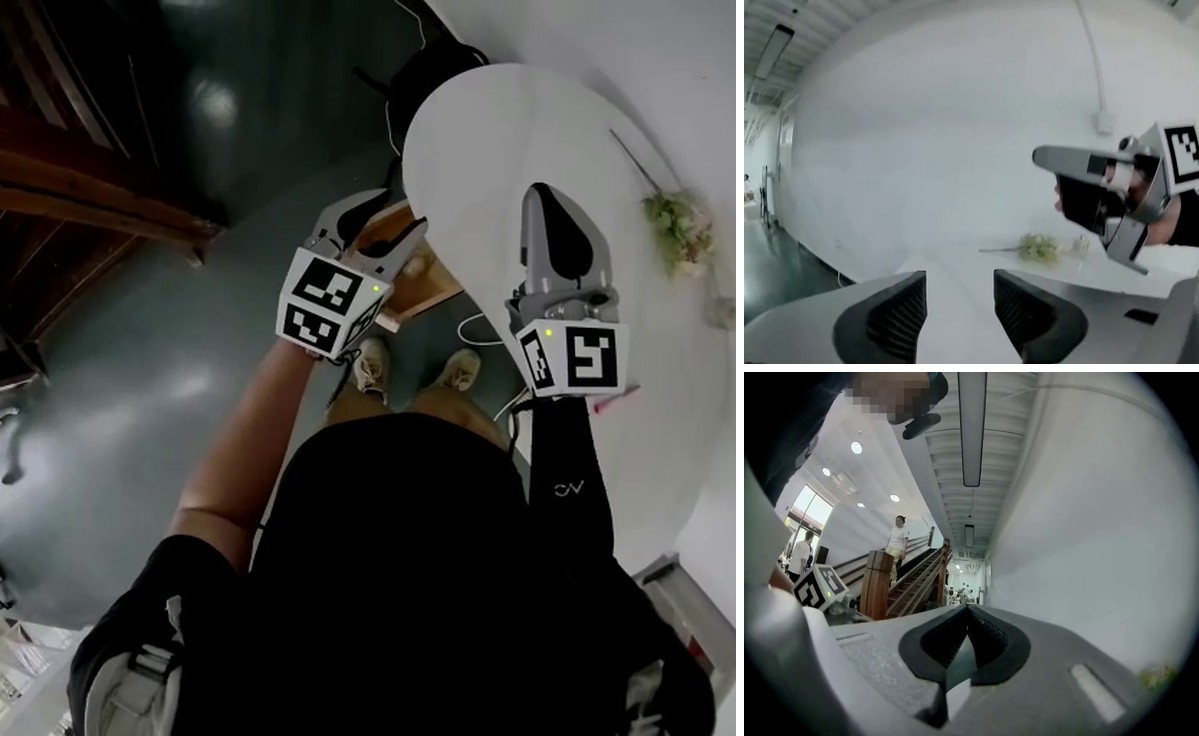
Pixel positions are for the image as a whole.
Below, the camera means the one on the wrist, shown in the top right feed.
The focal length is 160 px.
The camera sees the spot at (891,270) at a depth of 0.900 m.
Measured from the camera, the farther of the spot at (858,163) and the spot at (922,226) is the spot at (858,163).
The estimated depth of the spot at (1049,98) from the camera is 0.660 m.
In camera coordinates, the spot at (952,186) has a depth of 0.782 m.
